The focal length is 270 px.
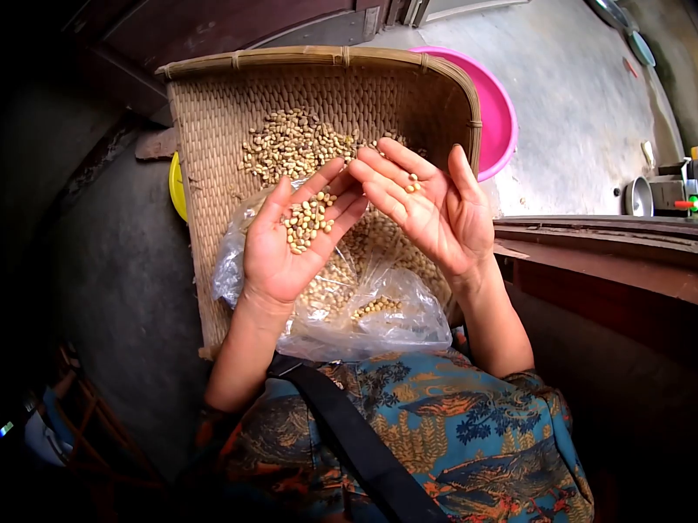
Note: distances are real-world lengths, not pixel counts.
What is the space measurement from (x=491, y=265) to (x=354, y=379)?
180 millimetres

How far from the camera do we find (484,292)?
25.9 centimetres

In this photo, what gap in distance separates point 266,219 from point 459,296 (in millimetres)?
216

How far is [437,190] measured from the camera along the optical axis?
0.785ft

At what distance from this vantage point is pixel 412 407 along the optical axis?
187 millimetres

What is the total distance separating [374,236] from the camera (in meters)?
0.332

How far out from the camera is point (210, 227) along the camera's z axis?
364mm

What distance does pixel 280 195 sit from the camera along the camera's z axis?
24.7 cm

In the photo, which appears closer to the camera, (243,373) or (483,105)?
(243,373)

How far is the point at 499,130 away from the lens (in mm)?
537

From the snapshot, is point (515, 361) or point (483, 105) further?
point (483, 105)

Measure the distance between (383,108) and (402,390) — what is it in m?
0.332

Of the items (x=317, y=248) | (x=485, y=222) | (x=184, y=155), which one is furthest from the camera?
(x=184, y=155)

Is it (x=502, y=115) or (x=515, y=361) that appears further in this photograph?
(x=502, y=115)

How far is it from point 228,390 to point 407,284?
24.5 centimetres

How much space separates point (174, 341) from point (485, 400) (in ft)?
3.580

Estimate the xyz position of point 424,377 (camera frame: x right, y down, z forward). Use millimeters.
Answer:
(62, 98, 206)

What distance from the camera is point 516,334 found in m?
0.273

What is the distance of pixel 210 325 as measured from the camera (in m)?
0.384

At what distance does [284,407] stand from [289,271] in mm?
129

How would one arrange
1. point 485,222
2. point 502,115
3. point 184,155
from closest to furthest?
1. point 485,222
2. point 184,155
3. point 502,115

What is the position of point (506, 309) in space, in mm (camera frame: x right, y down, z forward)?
(177, 56, 265)

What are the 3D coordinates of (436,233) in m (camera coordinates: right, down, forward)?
(0.083, -0.027, 0.244)
